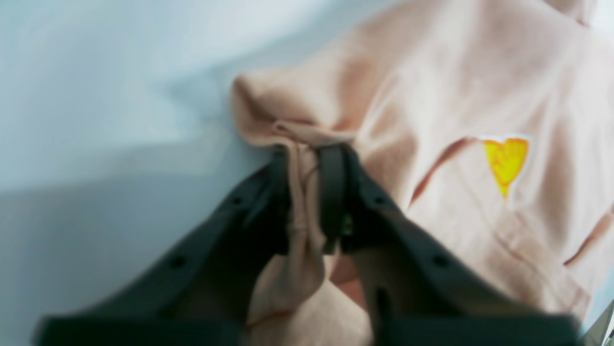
How far does the point at (147,70) lie from the point of view of this shot in inches?
3.8 inches.

Tell me the distance between the point at (322,211) and the point at (31,302). I need it in inches.
4.3 inches.

How far away from the viewer does the point at (224,67) sit in inches?
4.2 inches.

